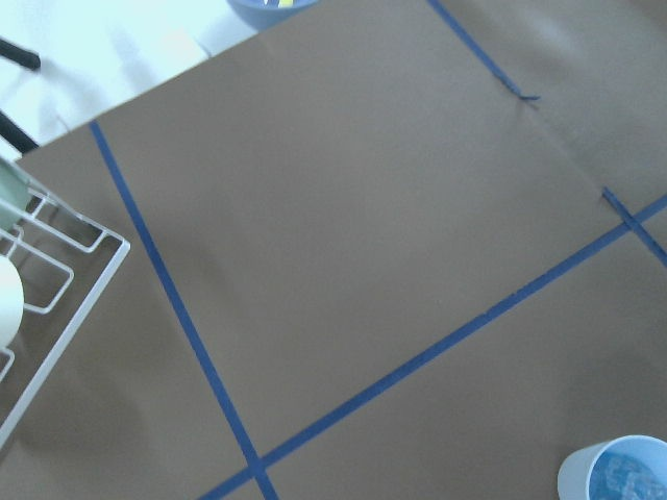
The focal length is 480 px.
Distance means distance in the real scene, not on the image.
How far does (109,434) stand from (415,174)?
15.03 inches

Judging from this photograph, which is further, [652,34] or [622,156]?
[652,34]

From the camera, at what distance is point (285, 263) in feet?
1.572

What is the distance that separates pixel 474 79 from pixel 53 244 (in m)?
0.490

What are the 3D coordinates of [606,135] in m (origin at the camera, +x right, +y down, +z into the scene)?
(0.289, -0.124, 0.514)

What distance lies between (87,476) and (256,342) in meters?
0.180

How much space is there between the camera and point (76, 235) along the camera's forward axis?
504 mm

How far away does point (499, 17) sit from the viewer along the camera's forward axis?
1.931ft

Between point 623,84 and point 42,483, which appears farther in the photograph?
point 623,84

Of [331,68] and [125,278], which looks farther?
[331,68]

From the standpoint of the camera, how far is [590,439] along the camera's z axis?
397 mm

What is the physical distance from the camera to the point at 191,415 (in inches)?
16.81

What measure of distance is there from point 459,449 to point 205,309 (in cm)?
25.9

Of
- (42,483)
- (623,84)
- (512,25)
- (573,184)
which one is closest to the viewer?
(42,483)

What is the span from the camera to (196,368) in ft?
1.453

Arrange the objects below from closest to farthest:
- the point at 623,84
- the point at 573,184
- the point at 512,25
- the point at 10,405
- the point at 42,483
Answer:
the point at 42,483 < the point at 10,405 < the point at 573,184 < the point at 623,84 < the point at 512,25

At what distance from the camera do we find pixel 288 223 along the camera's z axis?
49.7 cm

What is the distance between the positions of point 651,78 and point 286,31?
427 mm

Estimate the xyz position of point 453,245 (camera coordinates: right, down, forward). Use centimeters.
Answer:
(11.7, -0.7, 47.5)

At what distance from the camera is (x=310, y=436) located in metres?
0.413

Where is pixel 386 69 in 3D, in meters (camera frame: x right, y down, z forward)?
(0.061, -0.216, 0.569)

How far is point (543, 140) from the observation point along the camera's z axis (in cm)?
51.7

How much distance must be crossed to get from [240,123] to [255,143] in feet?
0.112
